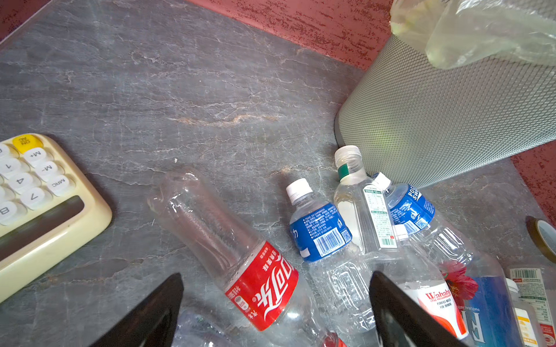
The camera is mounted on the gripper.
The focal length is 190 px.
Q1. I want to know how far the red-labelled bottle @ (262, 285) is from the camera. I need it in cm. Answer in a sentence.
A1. The red-labelled bottle @ (262, 285) sits 17.1cm from the camera.

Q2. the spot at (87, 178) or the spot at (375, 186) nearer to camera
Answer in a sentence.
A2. Between the spot at (87, 178) and the spot at (375, 186), the one more in the foreground is the spot at (87, 178).

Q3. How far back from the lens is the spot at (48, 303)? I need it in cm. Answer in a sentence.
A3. The depth at the spot at (48, 303) is 16.9cm.

